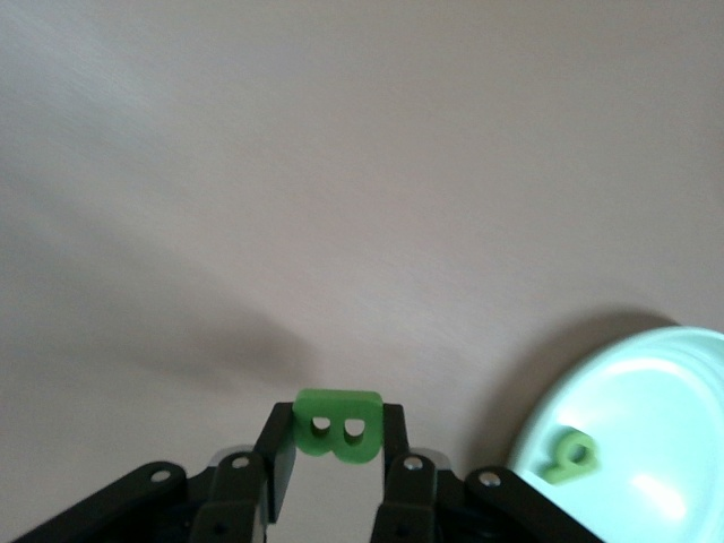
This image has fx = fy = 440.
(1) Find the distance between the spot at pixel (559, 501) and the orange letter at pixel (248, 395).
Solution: Orange letter not found
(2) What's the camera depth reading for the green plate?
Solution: 26.6 cm
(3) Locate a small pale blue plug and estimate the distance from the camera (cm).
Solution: Small pale blue plug not found
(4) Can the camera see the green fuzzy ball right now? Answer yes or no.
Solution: No
